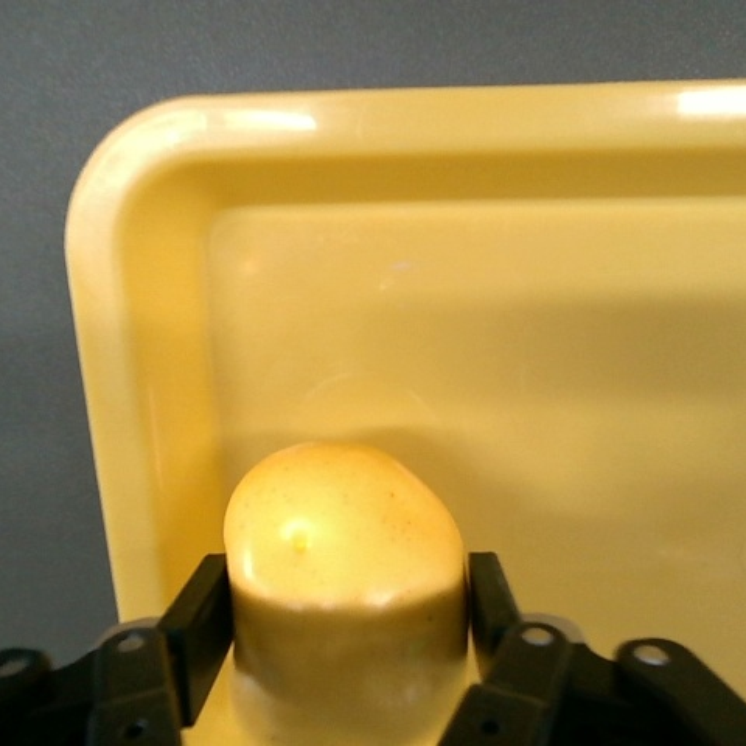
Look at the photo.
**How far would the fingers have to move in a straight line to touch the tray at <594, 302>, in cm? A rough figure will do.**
about 11 cm

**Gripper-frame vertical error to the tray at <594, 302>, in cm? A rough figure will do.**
8 cm up

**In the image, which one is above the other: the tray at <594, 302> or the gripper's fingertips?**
the tray at <594, 302>

